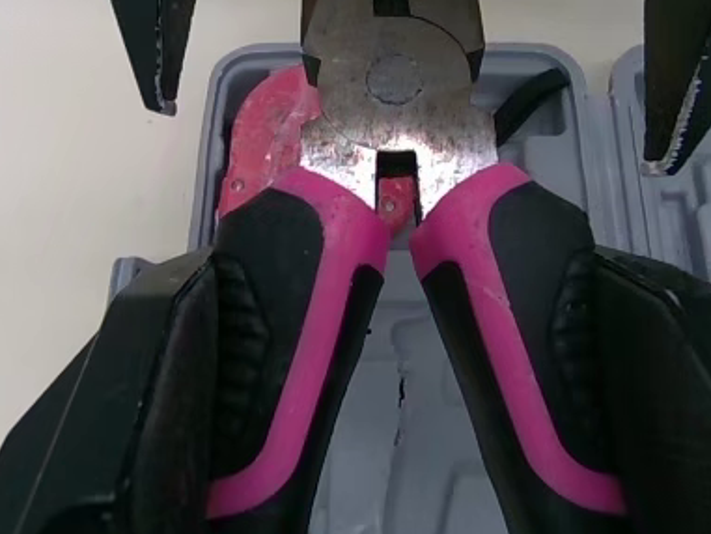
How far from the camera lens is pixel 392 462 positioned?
0.671 ft

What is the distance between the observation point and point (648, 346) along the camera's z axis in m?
0.072

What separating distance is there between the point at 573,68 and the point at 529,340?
169 mm

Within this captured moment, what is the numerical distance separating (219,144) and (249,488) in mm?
165

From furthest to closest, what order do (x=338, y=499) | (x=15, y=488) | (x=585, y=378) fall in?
1. (x=338, y=499)
2. (x=585, y=378)
3. (x=15, y=488)

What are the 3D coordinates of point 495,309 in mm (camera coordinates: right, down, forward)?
(15, 4, 79)

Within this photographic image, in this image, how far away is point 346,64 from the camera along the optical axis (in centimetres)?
10.8

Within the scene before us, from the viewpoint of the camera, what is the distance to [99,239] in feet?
0.784

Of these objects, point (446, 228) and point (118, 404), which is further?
point (446, 228)

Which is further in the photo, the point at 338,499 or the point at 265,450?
the point at 338,499

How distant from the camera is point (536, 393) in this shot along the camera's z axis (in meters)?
0.078

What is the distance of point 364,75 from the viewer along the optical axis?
10.7cm

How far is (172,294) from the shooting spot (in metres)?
0.072

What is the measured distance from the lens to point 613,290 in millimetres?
81

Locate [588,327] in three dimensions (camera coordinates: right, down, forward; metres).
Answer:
(0.026, 0.007, 0.083)

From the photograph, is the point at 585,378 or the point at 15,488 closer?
the point at 15,488

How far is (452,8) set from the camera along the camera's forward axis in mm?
110

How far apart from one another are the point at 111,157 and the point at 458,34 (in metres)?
0.171

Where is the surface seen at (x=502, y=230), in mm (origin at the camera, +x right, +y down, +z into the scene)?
(17, -4, 84)

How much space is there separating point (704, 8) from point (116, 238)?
195mm

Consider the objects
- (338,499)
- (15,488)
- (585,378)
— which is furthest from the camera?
(338,499)

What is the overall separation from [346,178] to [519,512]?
4.7 cm
